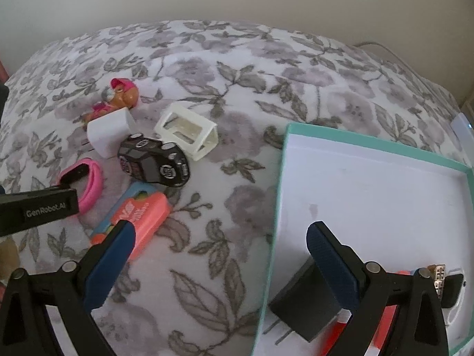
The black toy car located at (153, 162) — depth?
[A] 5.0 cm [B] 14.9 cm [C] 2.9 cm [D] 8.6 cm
[B]
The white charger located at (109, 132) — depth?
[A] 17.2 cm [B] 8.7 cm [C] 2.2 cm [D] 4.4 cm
[A]
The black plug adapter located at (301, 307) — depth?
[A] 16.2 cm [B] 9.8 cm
[B]
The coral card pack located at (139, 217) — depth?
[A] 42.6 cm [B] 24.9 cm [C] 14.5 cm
[C]
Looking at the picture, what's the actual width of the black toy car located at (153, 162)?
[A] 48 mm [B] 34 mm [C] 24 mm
[B]
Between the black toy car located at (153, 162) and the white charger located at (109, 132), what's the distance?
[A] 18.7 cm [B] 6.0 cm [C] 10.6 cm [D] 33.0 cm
[B]
